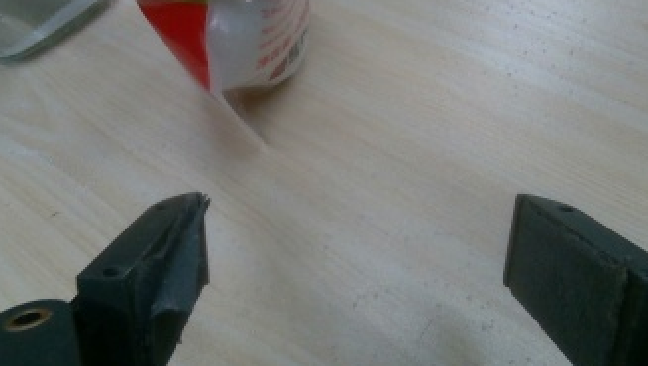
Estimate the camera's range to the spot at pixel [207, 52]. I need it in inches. 5.1 inches
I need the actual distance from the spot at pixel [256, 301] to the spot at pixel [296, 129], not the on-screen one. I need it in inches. 2.7 inches
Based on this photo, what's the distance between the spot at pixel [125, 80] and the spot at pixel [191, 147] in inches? 2.0 inches
